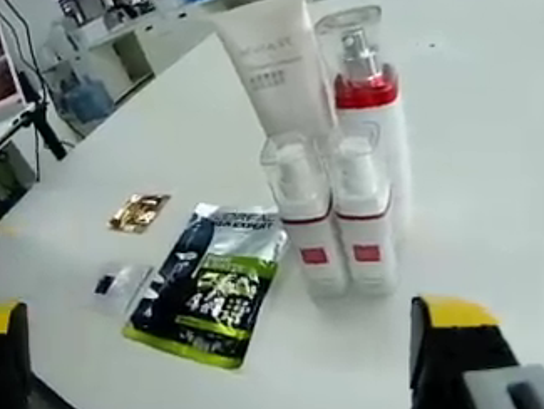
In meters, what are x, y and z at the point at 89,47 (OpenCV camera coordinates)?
(-1.865, -1.588, 3.014)

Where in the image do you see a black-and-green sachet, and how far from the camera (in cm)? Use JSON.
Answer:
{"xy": [215, 289], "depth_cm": 27.6}

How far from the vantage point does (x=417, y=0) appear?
2.288ft

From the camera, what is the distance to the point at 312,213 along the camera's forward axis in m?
0.19

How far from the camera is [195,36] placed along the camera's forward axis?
2551mm

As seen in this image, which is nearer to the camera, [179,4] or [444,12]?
[444,12]

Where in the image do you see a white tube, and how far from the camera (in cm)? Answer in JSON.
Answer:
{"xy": [277, 77], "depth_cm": 20.0}

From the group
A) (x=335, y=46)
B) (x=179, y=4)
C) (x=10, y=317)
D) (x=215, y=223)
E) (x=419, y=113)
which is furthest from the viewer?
(x=179, y=4)

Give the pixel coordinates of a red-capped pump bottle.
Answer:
(367,121)

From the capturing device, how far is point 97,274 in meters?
0.34

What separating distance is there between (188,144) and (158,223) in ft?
0.55

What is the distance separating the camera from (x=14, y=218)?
51.1cm

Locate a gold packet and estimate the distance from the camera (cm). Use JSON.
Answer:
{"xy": [136, 212], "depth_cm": 40.7}

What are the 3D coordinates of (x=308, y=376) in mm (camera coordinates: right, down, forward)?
(26, 108, 203)

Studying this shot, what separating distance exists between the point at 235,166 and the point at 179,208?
0.08 metres

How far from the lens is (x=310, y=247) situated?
0.20 meters

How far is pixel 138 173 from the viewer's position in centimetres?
48.3

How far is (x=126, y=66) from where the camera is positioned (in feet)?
11.04

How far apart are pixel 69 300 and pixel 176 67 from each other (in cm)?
76.7

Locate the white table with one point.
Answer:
[521, 183]

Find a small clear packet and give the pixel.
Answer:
[118, 289]

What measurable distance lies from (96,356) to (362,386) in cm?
21.1

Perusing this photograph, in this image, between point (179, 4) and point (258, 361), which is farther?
point (179, 4)
